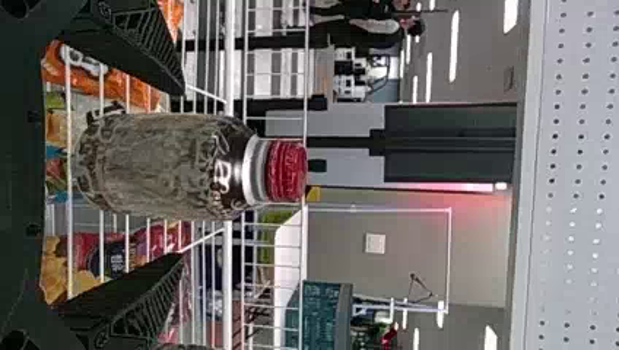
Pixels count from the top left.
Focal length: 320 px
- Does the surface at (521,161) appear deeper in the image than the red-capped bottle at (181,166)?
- yes
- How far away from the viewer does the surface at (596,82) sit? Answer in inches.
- 13.0 inches
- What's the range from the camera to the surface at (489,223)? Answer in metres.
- 1.927 metres
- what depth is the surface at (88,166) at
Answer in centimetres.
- 17.0 centimetres
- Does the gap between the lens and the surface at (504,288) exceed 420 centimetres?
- no
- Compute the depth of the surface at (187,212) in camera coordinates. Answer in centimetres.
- 16.9 centimetres
